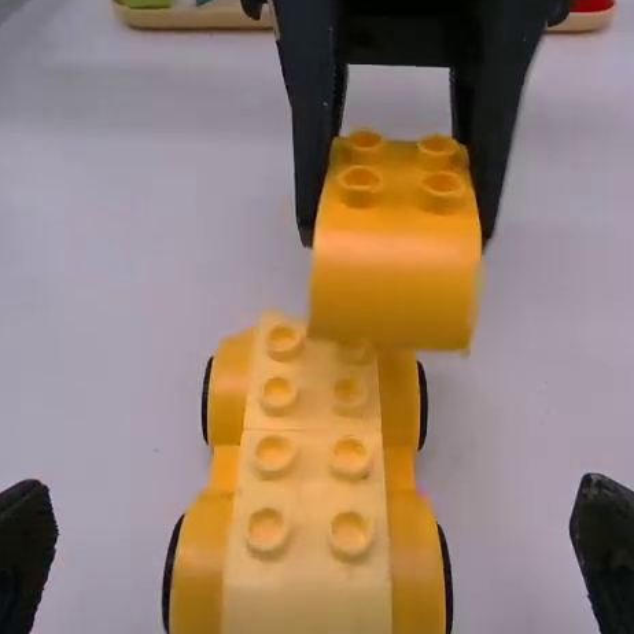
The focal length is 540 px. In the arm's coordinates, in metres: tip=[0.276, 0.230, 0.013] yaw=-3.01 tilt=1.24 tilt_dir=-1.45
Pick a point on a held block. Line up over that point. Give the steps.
Held block: pixel (395, 257)
Where the gripper would land: (310, 540)
Offset right in the image: about 0.015 m
Offset up in the image: about 0.035 m
Image right, in the arm's axes = (cos(yaw), sin(yaw)) = (cos(-3.01), sin(-3.01)) = (-0.991, -0.131)
Image up, in the arm's axes = (-sin(yaw), cos(yaw)) = (0.131, -0.991)
Move = offset right * image right + offset up * image up = 0.015 * (-0.991, -0.131) + 0.035 * (0.131, -0.991) = (-0.010, -0.037) m
Target = tip + move = (0.276, 0.230) + (-0.010, -0.037) = (0.266, 0.193) m
Length of the move = sqrt((-0.010)^2 + (-0.037)^2) = 0.038 m
Lined up before the move (within 0.02 m)? 0.038 >= 0.02, so no
